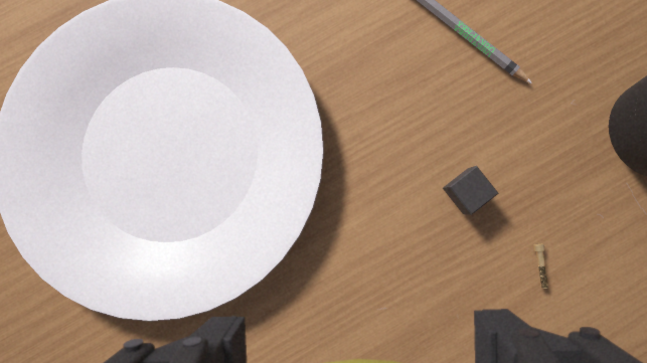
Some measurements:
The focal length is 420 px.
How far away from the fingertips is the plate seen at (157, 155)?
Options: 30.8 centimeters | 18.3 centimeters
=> 18.3 centimeters
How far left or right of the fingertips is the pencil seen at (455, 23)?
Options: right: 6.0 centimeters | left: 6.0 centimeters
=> right: 6.0 centimeters
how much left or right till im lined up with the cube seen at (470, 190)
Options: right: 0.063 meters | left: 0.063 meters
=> right: 0.063 meters
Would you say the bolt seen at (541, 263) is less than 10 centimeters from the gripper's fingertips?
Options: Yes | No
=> No
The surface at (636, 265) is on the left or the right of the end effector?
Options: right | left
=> right
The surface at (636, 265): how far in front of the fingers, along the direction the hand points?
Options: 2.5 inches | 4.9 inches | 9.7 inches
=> 4.9 inches
